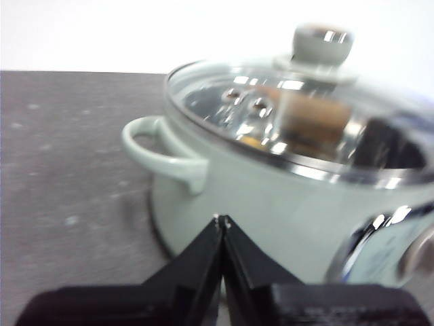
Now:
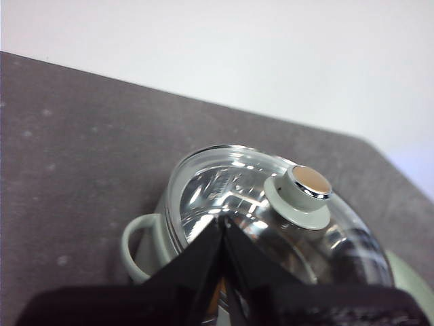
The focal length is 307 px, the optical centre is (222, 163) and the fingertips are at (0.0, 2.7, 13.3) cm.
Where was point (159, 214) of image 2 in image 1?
[162, 116]
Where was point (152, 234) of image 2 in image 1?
[160, 138]
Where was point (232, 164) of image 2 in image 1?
[235, 82]
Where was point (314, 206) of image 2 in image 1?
[341, 55]
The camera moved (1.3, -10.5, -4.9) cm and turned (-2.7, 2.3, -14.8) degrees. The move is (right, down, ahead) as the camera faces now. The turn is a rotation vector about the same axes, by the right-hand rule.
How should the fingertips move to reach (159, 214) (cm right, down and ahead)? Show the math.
Match in image 1: (162, 116)
Lens distortion: small
Corrected for the turn = (162, 116) rotated by (2.7, -2.3, 14.8) degrees = (165, 85)
Disparity in y = 85 − 214 = -129 px
Pixels from centre = 85 − 163 = -78 px
Depth = (focal length × move down − pixels from centre × move ahead) ÷ disparity = (307 × (-10.5) − (-78) × (-4.9)) ÷ (-129) = (-3223.5 − 382.2) ÷ (-129) = -3605.7 ÷ (-129) = 28.0 cm
Right of the camera = (x − centre x) × depth ÷ focal length = (159 − 222) × 28.0 ÷ 307 = -5.7 cm
Down from the camera = (y − centre y) × depth ÷ focal length = (214 − 163) × 28.0 ÷ 307 = 4.7 cm
From the fingertips = (right, down, depth) − fingertips = (-5.7, 4.7, 28.0) − (0.0, 2.7, 13.3) = (-5.7, 2.0, 14.7) cm
Between the fingers? no
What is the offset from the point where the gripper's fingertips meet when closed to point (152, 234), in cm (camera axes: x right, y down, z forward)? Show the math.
Match in image 1: (160, 138)
Lens distortion: small
Corrected for the turn = (160, 138) rotated by (2.7, -2.3, 14.8) degrees = (157, 106)
Disparity in y = 106 − 234 = -128 px
Pixels from centre = 106 − 163 = -57 px
Depth = (focal length × move down − pixels from centre × move ahead) ÷ disparity = (307 × (-10.5) − (-57) × (-4.9)) ÷ (-128) = (-3223.5 − 279.3) ÷ (-128) = -3502.8 ÷ (-128) = 27.4 cm
Right of the camera = (x − centre x) × depth ÷ focal length = (152 − 222) × 27.4 ÷ 307 = -6.2 cm
Down from the camera = (y − centre y) × depth ÷ focal length = (234 − 163) × 27.4 ÷ 307 = 6.3 cm
From the fingertips = (right, down, depth) − fingertips = (-6.2, 6.3, 27.4) − (0.0, 2.7, 13.3) = (-6.2, 3.6, 14.1) cm
Between the fingers? no
